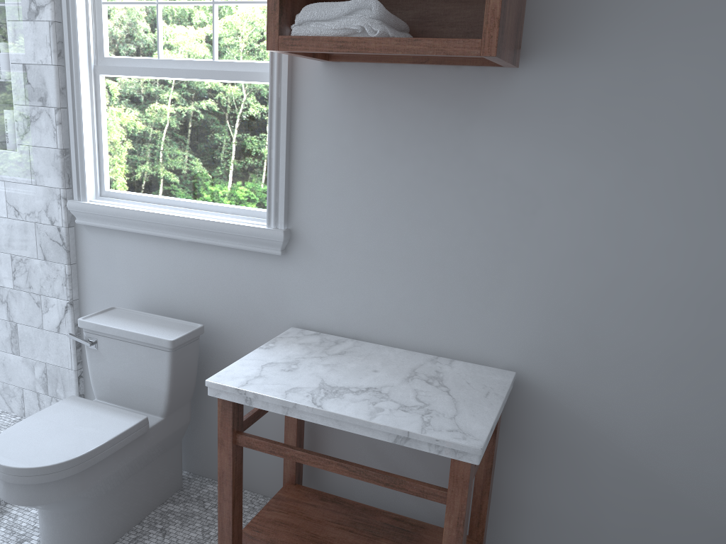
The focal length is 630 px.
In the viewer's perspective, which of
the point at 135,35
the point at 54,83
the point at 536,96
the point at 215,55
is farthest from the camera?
the point at 135,35

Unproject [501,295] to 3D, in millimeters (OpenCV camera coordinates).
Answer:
(447, 77, 2028)

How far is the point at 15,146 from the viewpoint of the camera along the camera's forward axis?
4.99 m

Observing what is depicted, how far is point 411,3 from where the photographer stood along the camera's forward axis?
1.92 metres

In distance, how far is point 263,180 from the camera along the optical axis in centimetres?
1407

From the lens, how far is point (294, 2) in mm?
1795

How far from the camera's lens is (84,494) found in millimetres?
2047

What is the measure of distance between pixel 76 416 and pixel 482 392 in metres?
1.41

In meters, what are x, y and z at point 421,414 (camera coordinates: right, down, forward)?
(0.16, 0.39, 1.73)

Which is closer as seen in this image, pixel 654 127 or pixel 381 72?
pixel 654 127

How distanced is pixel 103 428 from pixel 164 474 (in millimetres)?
449

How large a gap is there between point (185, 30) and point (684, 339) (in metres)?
14.0

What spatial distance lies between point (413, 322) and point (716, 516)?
1.10 meters

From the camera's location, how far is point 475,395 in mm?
1862

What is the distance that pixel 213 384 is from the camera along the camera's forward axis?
1849 millimetres

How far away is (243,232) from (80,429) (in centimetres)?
87

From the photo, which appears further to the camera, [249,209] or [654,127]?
[249,209]

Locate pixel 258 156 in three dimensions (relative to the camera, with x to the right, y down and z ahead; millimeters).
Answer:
(-2332, -2569, 14022)

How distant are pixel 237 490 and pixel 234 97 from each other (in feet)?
42.7

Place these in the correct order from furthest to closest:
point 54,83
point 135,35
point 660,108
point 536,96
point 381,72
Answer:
point 135,35 → point 54,83 → point 381,72 → point 536,96 → point 660,108

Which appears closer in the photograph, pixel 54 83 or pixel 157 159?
pixel 54 83

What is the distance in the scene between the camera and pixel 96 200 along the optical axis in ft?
8.47

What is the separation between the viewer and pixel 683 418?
190cm
